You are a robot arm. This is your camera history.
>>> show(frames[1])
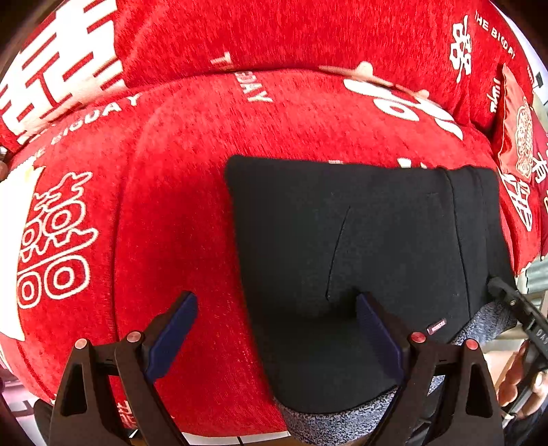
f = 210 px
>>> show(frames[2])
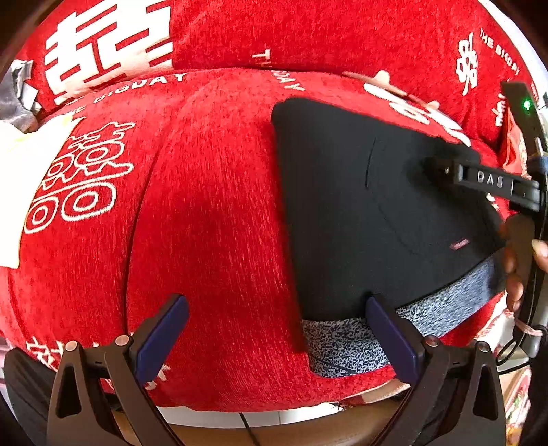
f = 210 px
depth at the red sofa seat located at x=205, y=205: 171 millimetres.
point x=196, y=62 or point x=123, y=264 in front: Point x=123, y=264.
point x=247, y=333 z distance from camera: 140 millimetres.
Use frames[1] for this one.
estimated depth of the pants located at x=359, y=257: 129 millimetres.
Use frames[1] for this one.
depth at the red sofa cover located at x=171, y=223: 177 millimetres.
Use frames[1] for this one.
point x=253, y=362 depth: 146 millimetres.
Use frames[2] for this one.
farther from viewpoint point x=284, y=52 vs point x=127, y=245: Point x=284, y=52.
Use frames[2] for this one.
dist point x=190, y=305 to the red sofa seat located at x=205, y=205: 82 millimetres.
